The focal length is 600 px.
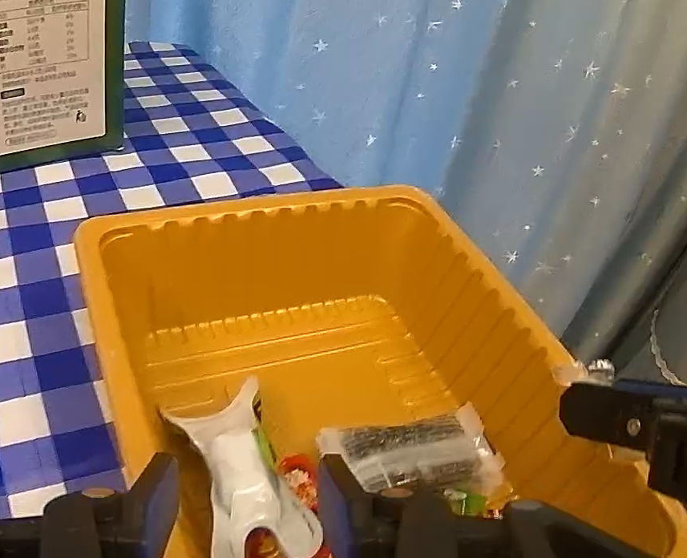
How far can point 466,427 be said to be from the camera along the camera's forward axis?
0.955 ft

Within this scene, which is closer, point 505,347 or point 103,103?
point 505,347

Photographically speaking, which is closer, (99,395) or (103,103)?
(99,395)

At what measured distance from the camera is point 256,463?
0.742 feet

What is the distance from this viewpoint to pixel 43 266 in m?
0.334

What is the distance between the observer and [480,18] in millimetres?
839

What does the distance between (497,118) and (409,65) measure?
0.187 meters

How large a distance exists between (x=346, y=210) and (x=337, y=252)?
2.6 cm

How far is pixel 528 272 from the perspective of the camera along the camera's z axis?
1106 mm

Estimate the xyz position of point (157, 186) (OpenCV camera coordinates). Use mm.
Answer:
(-135, -69, 420)

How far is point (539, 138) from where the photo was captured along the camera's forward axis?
93.2 centimetres

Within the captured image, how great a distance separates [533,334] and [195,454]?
17.6cm

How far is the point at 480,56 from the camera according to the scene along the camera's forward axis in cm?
88.6

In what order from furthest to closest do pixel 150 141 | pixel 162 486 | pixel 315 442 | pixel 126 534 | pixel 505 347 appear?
pixel 150 141 > pixel 505 347 > pixel 315 442 > pixel 162 486 > pixel 126 534

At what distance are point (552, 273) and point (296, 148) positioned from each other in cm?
75.5

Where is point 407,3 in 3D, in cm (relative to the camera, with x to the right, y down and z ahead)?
(9.8, -37.7, 76.0)

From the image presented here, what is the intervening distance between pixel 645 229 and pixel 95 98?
105.7 cm

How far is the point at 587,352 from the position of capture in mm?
1281

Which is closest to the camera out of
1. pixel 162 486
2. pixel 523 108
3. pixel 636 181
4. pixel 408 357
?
pixel 162 486

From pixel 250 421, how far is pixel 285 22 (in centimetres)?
64.7

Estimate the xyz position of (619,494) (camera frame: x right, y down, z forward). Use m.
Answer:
(0.131, 0.095, 0.243)

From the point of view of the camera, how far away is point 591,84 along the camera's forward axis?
0.869m
